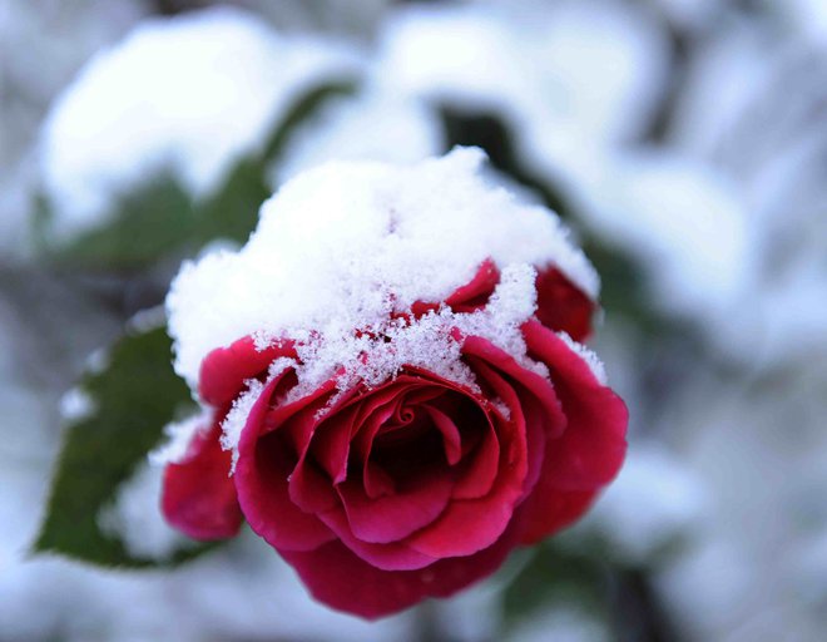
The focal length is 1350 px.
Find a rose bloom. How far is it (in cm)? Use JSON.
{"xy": [406, 457], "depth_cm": 21.3}
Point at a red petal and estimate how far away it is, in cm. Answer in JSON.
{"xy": [387, 587], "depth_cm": 21.7}
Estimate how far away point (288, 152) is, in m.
0.307
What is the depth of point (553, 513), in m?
0.228
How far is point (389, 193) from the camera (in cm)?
21.4
